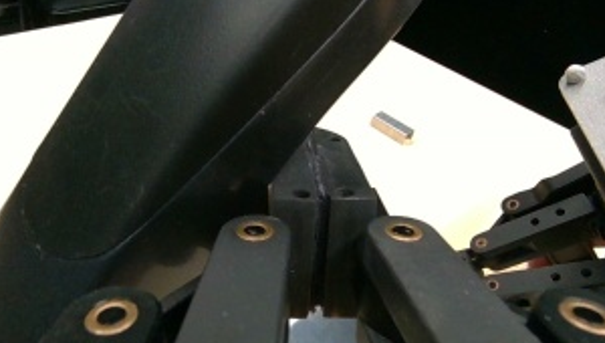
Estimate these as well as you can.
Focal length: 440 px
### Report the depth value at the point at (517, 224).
The point at (517, 224) sits about 193 millimeters away.

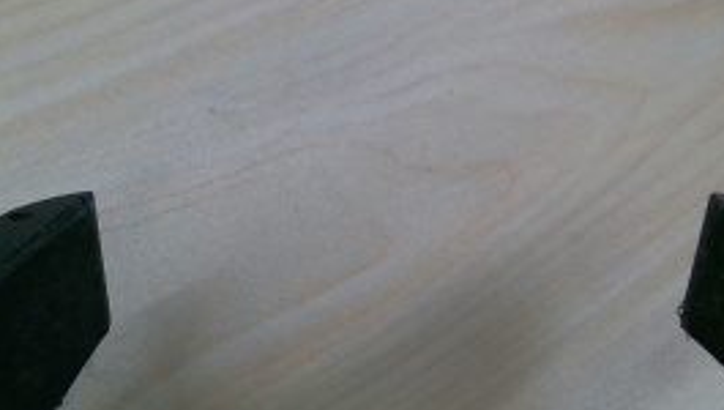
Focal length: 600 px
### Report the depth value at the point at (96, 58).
The point at (96, 58) sits about 126 millimeters away.

